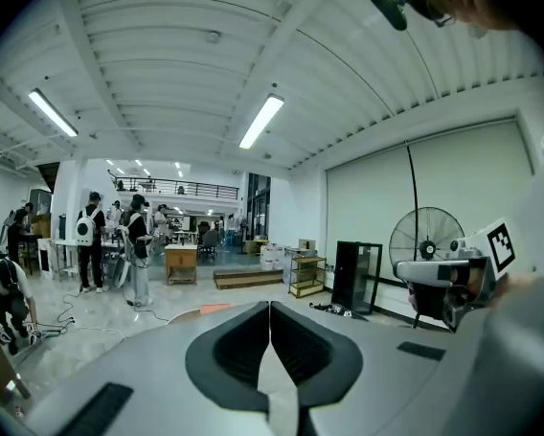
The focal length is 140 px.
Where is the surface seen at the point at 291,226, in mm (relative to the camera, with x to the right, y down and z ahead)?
(534, 232, 3909)

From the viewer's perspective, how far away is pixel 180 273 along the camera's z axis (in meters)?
2.66

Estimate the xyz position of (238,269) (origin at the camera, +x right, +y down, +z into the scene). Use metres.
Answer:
(-0.784, 1.227, 3.251)

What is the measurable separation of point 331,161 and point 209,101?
2.39 metres

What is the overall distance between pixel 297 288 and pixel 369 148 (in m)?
2.69

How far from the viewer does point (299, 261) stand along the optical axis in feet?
7.93

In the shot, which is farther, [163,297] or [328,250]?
[328,250]

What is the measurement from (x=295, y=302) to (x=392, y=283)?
1.56 meters

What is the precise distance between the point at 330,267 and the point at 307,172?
2281mm

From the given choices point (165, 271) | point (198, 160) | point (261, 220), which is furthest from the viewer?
point (261, 220)

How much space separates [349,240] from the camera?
8.371ft

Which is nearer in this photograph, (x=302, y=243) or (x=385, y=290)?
(x=385, y=290)

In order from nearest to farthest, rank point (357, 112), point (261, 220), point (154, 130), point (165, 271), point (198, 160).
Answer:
point (357, 112)
point (154, 130)
point (165, 271)
point (198, 160)
point (261, 220)

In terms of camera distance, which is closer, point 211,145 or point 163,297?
point 163,297

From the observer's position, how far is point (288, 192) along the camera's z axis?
163.42 inches

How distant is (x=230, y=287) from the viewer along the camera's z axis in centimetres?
255.6

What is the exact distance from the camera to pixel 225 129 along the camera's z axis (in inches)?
90.97

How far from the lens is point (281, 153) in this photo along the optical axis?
10.363 feet

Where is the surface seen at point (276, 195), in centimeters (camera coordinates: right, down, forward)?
(14.4, -73.3, 478.3)

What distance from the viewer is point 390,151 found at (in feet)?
6.33

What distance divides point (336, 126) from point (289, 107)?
2.796ft

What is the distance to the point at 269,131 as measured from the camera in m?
2.40

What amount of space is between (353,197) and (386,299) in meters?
1.84
